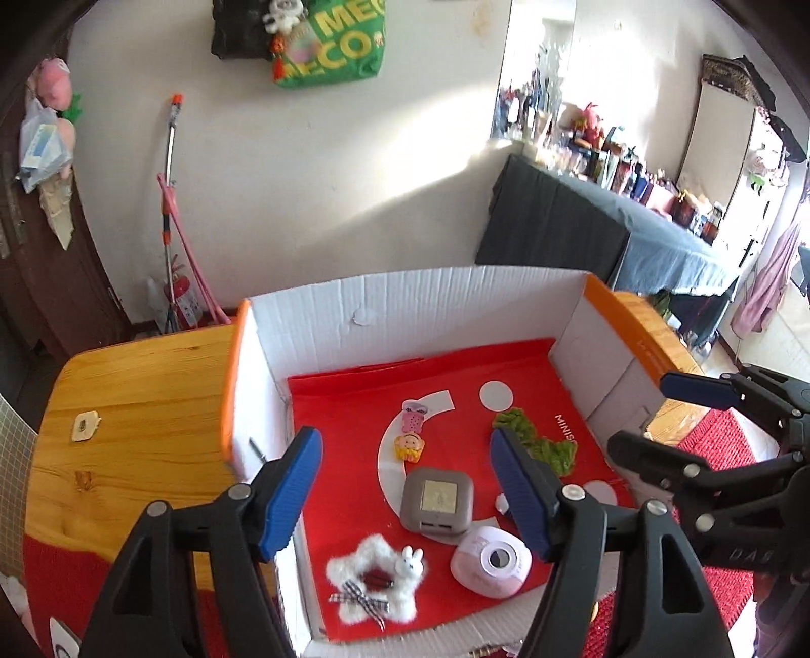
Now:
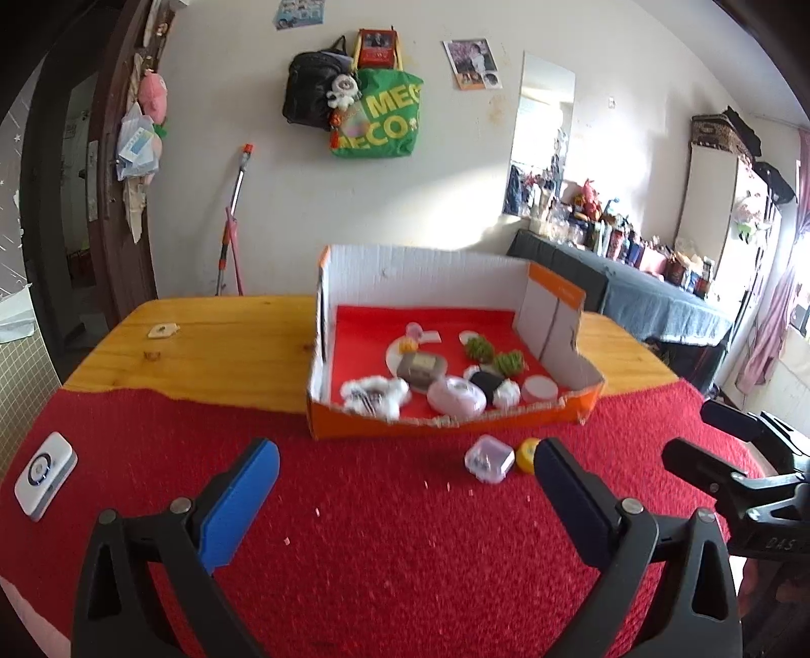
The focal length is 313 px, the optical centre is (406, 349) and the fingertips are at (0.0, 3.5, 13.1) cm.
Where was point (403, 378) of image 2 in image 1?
[413, 536]
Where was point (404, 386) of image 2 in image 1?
[417, 563]
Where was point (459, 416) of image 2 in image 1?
[500, 609]
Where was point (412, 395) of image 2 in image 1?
[429, 562]
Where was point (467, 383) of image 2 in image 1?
[506, 543]
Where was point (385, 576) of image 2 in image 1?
out of view
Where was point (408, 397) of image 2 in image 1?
[424, 573]
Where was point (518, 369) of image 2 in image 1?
[570, 469]
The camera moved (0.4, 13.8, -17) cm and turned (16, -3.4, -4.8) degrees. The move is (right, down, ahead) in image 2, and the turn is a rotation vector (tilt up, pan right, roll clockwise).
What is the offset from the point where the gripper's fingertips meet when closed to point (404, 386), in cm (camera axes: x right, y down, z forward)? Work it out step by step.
Same point in image 1: (417, 563)
Lens distortion: too large to triangulate
Estimated depth ≈ 28.3 cm
Right of the camera = (x − centre x) × depth ÷ focal length = (404 − 406) × 28.3 ÷ 313 = -0.2 cm
Down from the camera = (y − centre y) × depth ÷ focal length = (386 − 349) × 28.3 ÷ 313 = 3.3 cm
Offset = (right, down, depth) − fingertips = (-0.2, 3.3, 28.3) − (0.0, 3.5, 13.1) = (-0.2, -0.2, 15.2) cm
Between the fingers? no
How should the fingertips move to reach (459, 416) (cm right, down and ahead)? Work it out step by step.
Same point in image 1: (500, 609)
Lens distortion: too large to triangulate
Estimated depth ≈ 26.4 cm
Right of the camera ≈ 4.6 cm
Down from the camera ≈ 5.8 cm
Offset = (right, down, depth) − fingertips = (4.6, 5.8, 26.4) − (0.0, 3.5, 13.1) = (4.6, 2.3, 13.3) cm
Between the fingers? no
